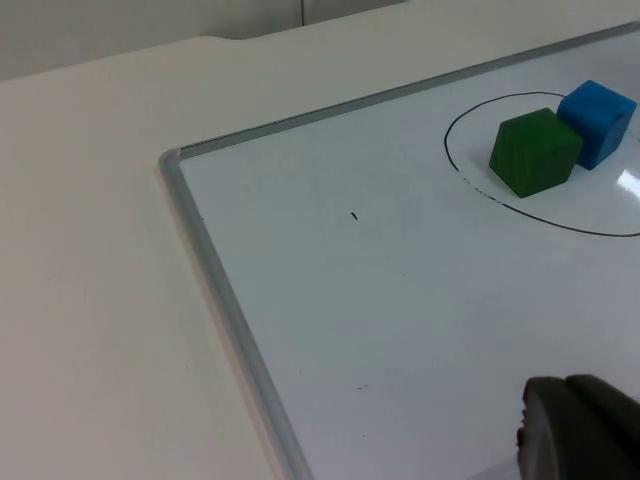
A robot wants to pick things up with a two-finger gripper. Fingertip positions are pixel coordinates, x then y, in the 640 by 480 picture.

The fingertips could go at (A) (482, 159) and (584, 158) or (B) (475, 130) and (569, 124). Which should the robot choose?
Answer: A

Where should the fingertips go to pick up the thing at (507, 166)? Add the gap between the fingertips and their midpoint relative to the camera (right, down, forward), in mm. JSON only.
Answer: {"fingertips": [[482, 153], [585, 163]], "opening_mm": 86, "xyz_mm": [182, -81, 537]}

